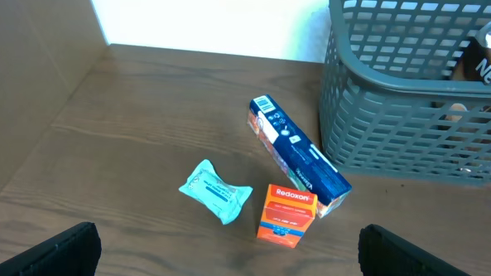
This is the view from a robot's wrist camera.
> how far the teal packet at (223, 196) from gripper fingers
39.8 centimeters.
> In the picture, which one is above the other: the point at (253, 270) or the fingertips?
The fingertips.
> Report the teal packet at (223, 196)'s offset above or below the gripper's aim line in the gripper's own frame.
23.1 centimeters down.
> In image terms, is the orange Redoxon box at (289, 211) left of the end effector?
No.
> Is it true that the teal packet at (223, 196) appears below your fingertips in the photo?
No.
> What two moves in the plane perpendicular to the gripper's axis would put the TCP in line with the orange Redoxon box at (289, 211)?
8.4 centimeters right; 17.3 centimeters down.
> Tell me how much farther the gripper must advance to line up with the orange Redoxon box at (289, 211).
21.6 centimeters.
